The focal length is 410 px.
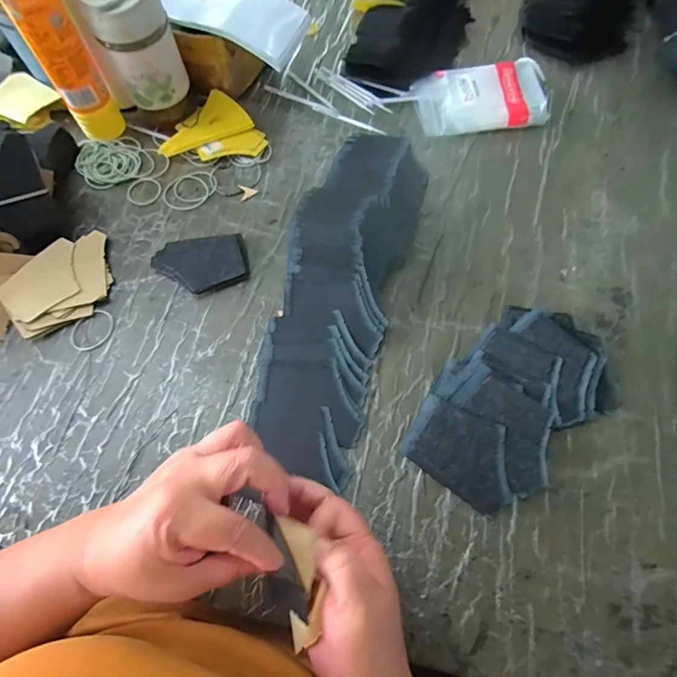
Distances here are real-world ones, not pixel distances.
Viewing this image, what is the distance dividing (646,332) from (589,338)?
0.070 metres

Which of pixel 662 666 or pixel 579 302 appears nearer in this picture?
pixel 662 666

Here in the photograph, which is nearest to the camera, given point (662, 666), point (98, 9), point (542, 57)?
point (662, 666)

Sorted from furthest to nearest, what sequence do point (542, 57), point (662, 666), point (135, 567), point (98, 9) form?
1. point (542, 57)
2. point (98, 9)
3. point (662, 666)
4. point (135, 567)

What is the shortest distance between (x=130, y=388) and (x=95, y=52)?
0.403m

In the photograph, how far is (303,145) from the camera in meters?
0.550

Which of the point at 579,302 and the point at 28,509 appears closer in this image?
the point at 28,509

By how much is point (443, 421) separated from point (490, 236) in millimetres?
238

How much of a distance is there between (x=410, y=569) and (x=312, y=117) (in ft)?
1.821

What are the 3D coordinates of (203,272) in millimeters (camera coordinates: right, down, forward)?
(-151, -74, 458)

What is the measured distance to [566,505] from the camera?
370 mm

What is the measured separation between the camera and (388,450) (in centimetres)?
39.3

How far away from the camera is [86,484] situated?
14.97 inches

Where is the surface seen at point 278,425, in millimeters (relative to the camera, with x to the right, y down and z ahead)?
(-58, 84, 396)

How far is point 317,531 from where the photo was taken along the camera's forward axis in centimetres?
28.0

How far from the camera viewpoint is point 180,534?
0.228m

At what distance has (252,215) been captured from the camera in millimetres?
505

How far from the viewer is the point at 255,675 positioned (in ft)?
1.004

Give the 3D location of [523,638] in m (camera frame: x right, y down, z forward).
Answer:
(0.148, 0.241, 0.329)

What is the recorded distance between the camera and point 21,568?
266mm

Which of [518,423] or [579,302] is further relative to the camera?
[579,302]

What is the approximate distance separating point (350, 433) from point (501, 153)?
1.363ft

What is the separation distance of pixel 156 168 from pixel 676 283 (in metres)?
0.635
